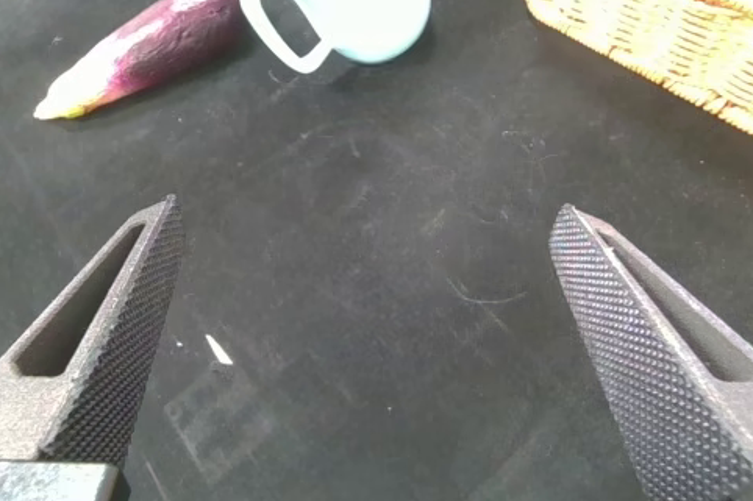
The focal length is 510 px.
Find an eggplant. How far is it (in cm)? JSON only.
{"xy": [188, 28], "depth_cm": 32.6}
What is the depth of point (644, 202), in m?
0.245
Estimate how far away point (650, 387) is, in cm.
8.9
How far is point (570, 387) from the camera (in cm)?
22.3
